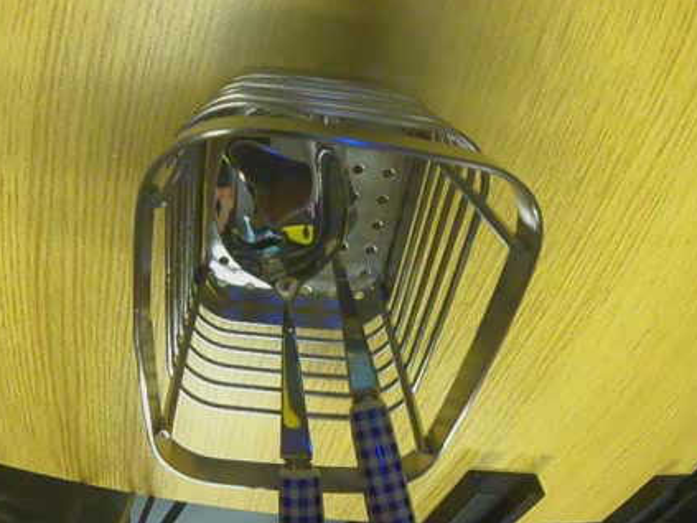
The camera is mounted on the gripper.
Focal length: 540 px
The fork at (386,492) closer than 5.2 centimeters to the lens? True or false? false
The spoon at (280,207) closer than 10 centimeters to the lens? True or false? false
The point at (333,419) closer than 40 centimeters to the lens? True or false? true
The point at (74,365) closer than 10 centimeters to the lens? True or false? false
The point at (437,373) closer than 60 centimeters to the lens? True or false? true
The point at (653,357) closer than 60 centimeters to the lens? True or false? true
